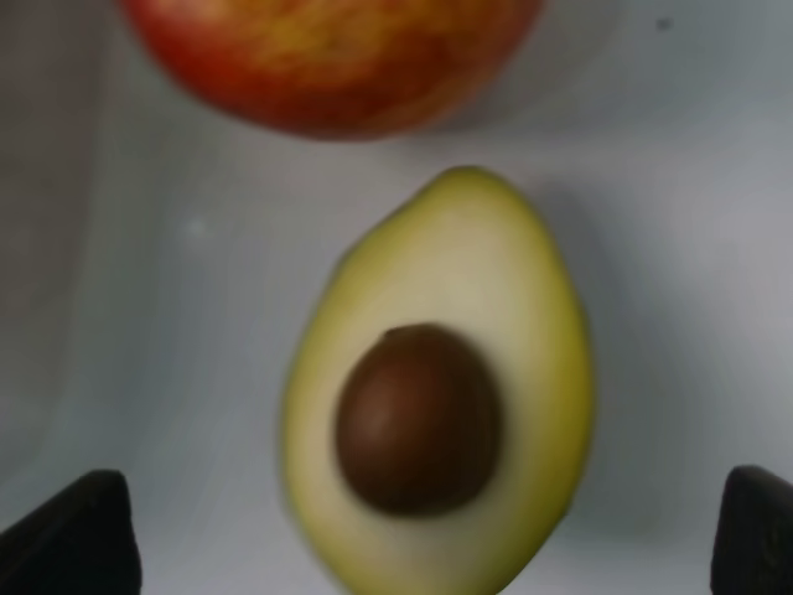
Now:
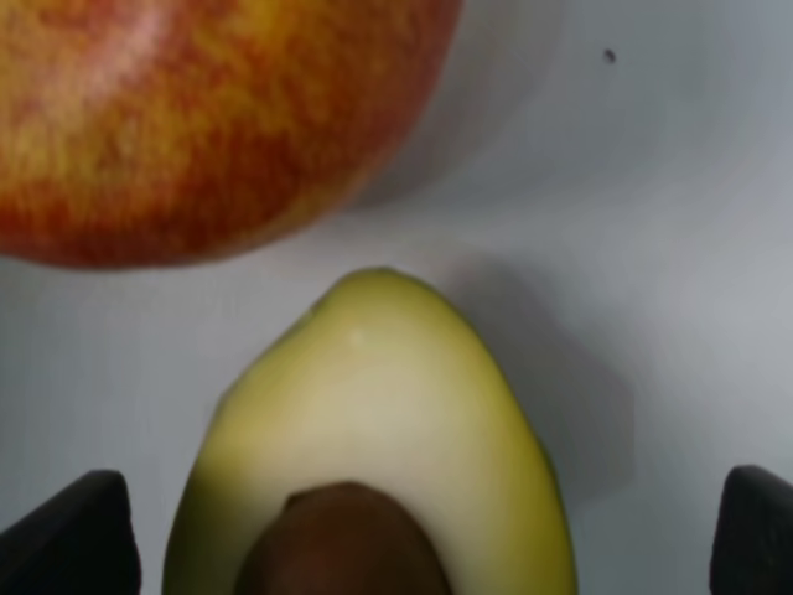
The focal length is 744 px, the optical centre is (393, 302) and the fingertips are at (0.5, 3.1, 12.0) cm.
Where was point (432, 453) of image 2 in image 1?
[495, 306]
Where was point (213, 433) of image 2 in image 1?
[331, 284]
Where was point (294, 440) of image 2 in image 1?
[393, 290]
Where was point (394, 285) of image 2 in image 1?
[481, 179]
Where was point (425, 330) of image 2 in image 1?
[501, 214]
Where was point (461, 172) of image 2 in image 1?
[536, 110]
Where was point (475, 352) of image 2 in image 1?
[536, 235]
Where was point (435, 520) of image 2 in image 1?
[491, 355]
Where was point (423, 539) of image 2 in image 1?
[480, 368]
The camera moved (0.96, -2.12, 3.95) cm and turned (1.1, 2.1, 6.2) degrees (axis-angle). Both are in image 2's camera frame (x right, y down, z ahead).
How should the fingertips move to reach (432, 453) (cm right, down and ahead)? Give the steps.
In image 1: (495, 306)
Lens distortion: small
With the camera's turn undone = (495, 306) rotated by (-1.1, -2.1, -6.2) degrees = (468, 311)
Parallax in y = 311 - 453 = -142 px
Pixels from centre = 311 - 302 = 9 px
Depth = (focal length * move down - pixels from centre * move ahead) / parallax = (744 * (-2.12) - 9 * 3.95) / (-142) = (-1577.28 - 35.55) / (-142) = -1612.83 / (-142) = 11.4 cm
Right of the camera = (x - centre x) * depth / focal length = (432 - 393) * 11.4 / 744 = 0.6 cm
Down from the camera = (y - centre y) * depth / focal length = (453 - 302) * 11.4 / 744 = 2.3 cm
Offset = (right, down, depth) - fingertips = (0.6, 2.3, 11.4) - (0.5, 3.1, 12.0) = (0.1, -0.8, -0.6) cm
Between the fingers? yes
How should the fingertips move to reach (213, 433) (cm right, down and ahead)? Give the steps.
In image 1: (331, 284)
Lens distortion: small
With the camera's turn undone = (331, 284) rotated by (-1.1, -2.1, -6.2) degrees = (303, 307)
Parallax in y = 307 - 433 = -126 px
Pixels from centre = 307 - 302 = 5 px
Depth = (focal length * move down - pixels from centre * move ahead) / parallax = (744 * (-2.12) - 5 * 3.95) / (-126) = (-1577.28 - 19.75) / (-126) = -1597.03 / (-126) = 12.7 cm
Right of the camera = (x - centre x) * depth / focal length = (213 - 393) * 12.7 / 744 = -3.1 cm
Down from the camera = (y - centre y) * depth / focal length = (433 - 302) * 12.7 / 744 = 2.2 cm
Offset = (right, down, depth) - fingertips = (-3.1, 2.2, 12.7) - (0.5, 3.1, 12.0) = (-3.6, -0.9, 0.7) cm
Between the fingers? maybe
